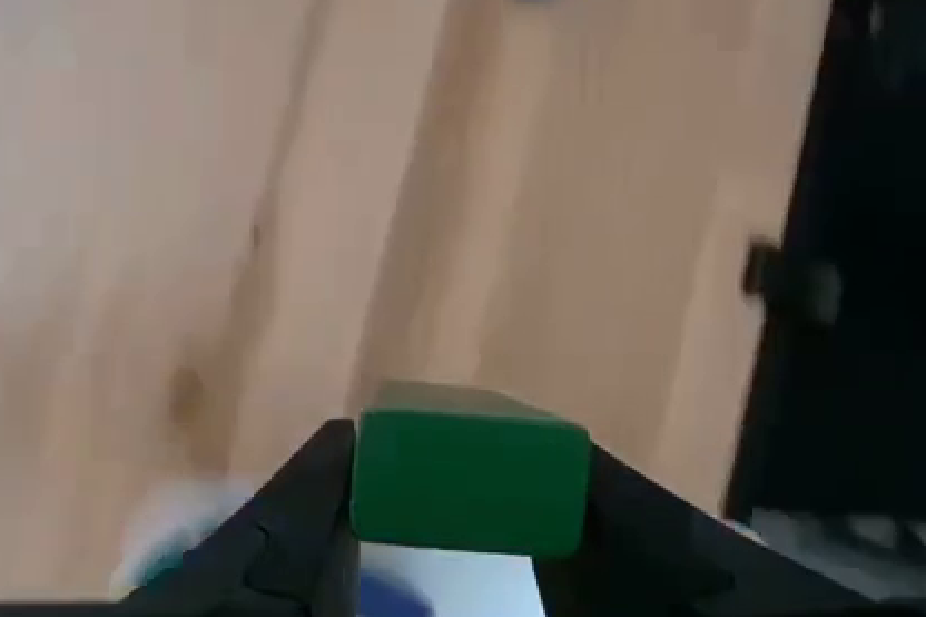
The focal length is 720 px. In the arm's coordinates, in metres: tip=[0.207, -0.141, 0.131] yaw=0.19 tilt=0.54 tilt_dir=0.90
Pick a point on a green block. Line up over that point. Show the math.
Green block: pixel (473, 462)
Where the gripper would land: (224, 390)
Error right in the picture ~ -0.016 m (measured in the arm's xy plane; from this camera angle, the point appears right of the landing spot)
Error up in the picture ~ 0.007 m (measured in the arm's xy plane; from this camera angle, the point appears below the landing spot)
Picture right, in the arm's axes = (cos(yaw), sin(yaw)) = (cos(0.19), sin(0.19)) = (0.982, 0.189)
Picture up, in the arm's axes = (-sin(yaw), cos(yaw)) = (-0.189, 0.982)
Move = error right * picture right + error up * picture up = -0.016 * (0.982, 0.189) + 0.007 * (-0.189, 0.982) = (-0.017, 0.004) m
New position = tip + move = (0.207, -0.141) + (-0.017, 0.004) = (0.190, -0.137) m
Length of the move = sqrt((-0.017)**2 + 0.004**2) = 0.017 m
Lined up to begin with (within 0.02 m)? 0.017 < 0.02, so yes
